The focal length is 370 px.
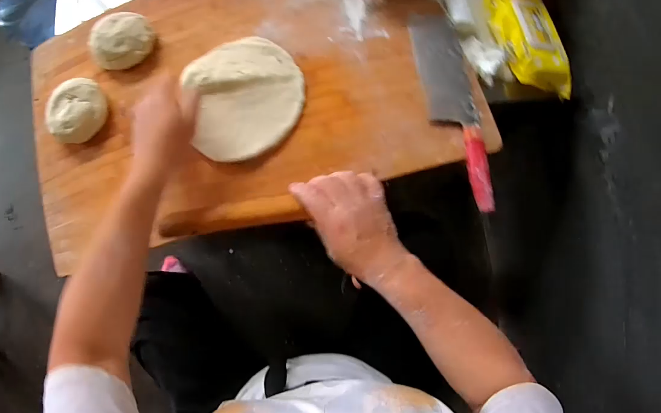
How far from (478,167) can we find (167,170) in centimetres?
38.4

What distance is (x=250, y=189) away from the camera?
46.3cm

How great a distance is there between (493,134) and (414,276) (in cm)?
26.7

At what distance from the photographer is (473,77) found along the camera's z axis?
51.0 cm

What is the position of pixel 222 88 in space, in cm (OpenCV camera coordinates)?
(-13.3, -15.6, 44.8)

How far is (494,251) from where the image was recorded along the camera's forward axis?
0.980 m

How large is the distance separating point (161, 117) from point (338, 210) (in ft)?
0.685

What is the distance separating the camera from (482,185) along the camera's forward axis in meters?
0.463

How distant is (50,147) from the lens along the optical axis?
42.9cm

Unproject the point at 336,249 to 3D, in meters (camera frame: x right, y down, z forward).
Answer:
(0.007, 0.044, 0.378)

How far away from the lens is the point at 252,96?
0.456m

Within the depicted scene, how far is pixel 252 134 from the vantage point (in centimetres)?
45.6

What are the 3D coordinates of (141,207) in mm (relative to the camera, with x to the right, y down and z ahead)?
(-181, -3, 325)

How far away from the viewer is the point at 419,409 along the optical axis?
0.278 metres

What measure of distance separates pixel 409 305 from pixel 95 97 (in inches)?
18.98

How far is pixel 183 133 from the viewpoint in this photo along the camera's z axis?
36.3 centimetres

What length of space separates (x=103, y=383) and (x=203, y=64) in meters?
0.400
